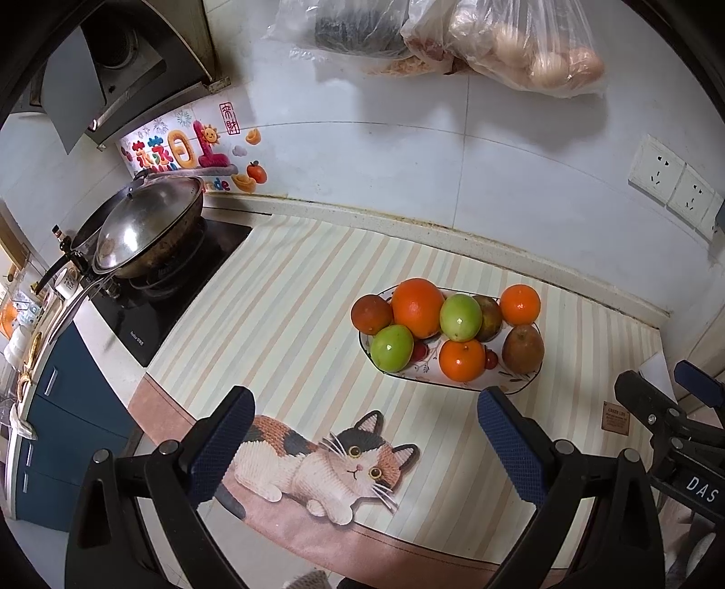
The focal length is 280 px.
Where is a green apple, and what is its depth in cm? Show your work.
Location: (461, 316)
Endpoints: (461, 293), (461, 341)
Apparent span = 341 − 293 = 48 px
Real span ≈ 6.0 cm
Depth = focal length × real span ÷ apparent span = 280 × 6.0 ÷ 48 = 35.0 cm
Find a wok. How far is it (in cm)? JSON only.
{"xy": [147, 225], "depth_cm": 40.7}
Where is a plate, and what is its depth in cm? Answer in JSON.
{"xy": [424, 371], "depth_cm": 37.8}
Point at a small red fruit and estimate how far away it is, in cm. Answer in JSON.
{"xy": [255, 170], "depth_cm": 56.1}
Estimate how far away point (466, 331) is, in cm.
32.5
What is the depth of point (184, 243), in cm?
49.2
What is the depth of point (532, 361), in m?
0.32
